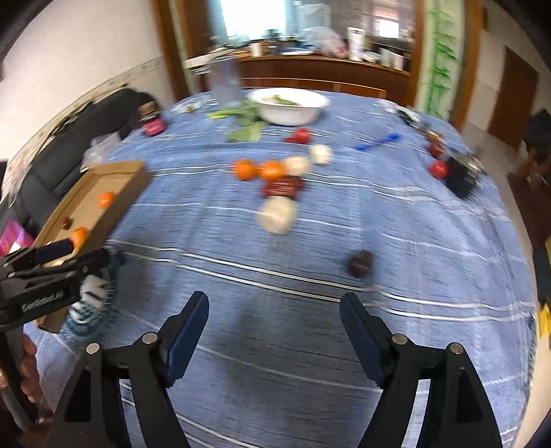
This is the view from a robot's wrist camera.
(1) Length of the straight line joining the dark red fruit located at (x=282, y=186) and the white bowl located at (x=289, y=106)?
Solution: 0.179 meters
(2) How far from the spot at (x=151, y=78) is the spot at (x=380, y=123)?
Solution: 1.684 meters
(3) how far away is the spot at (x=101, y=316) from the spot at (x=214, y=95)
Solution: 0.499 meters
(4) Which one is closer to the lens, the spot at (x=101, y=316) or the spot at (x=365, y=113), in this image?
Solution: the spot at (x=101, y=316)
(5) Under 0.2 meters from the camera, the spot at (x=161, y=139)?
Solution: no
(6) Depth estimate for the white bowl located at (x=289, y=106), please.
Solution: 0.330 meters
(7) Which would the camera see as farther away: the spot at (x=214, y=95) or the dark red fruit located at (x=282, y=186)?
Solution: the spot at (x=214, y=95)
